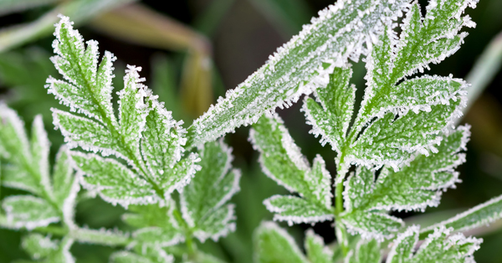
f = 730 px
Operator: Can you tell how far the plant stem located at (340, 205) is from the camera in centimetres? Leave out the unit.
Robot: 14.6
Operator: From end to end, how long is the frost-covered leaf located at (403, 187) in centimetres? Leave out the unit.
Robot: 3.0
